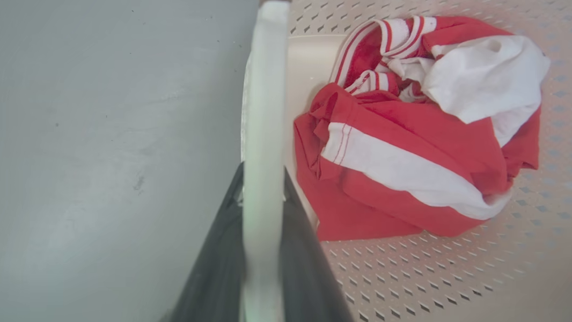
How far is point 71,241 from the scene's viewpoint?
0.314 m

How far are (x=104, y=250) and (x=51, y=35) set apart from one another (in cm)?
26.9

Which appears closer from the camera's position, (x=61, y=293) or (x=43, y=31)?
(x=43, y=31)

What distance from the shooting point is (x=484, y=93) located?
22.8cm

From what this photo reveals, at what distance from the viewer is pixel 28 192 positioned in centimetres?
29.3

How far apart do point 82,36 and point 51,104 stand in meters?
0.089

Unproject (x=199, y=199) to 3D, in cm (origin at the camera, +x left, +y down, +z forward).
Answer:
(10.2, 4.6, 30.7)

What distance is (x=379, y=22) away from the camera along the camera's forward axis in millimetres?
242

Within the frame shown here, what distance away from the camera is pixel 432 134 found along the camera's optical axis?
0.239 meters

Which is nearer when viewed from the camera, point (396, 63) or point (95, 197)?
point (396, 63)

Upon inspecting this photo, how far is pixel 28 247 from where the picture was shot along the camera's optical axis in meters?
0.304

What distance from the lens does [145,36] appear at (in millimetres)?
290

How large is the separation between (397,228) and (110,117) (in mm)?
350

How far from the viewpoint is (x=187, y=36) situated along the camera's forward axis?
0.976ft

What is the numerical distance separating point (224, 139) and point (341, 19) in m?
0.181

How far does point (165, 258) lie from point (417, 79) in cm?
33.9

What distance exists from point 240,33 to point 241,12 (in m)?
0.023

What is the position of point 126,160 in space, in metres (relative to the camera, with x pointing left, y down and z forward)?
(0.194, -0.001, 0.308)

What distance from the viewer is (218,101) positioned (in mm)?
316

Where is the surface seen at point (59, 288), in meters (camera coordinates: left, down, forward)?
(0.298, 0.169, 0.323)
